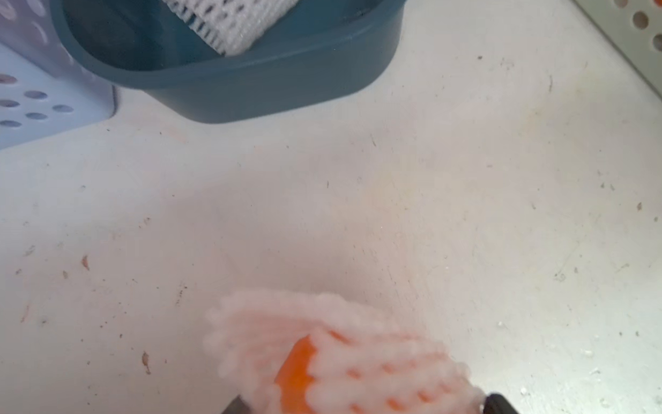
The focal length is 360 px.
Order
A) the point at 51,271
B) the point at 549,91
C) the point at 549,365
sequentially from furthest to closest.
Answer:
the point at 51,271 → the point at 549,91 → the point at 549,365

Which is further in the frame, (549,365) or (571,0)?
(571,0)

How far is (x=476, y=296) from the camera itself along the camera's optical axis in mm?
175

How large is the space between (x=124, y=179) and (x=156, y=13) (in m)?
0.10

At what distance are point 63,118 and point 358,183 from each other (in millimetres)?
166

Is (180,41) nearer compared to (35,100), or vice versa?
(35,100)

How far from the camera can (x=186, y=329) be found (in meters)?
0.20

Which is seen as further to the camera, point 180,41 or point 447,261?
point 180,41

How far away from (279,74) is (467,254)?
0.12 m

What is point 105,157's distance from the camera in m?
0.23

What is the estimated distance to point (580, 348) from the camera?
0.16m

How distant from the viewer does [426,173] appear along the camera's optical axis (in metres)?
0.19

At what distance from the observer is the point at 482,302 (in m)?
0.17

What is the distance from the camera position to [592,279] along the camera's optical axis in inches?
6.60

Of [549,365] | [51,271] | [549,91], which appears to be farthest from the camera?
[51,271]

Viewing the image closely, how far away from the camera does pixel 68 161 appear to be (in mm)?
228

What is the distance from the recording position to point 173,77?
0.15 metres

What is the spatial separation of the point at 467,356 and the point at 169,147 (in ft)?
0.64

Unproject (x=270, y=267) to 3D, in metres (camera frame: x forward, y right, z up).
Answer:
(0.196, -0.031, -0.030)

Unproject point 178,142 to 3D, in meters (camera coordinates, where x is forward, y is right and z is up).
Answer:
(0.219, -0.087, 0.035)

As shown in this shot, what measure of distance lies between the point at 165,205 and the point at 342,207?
0.329 feet

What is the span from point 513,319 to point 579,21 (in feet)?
0.54

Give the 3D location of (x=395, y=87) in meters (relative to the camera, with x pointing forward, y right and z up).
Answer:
(0.205, 0.038, 0.064)
